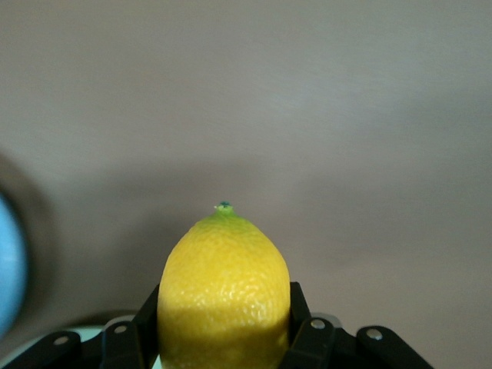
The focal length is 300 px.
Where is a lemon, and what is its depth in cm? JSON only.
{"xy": [224, 303], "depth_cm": 10.6}
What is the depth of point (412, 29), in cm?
24.6
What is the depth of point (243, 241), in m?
0.12
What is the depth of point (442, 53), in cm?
25.0
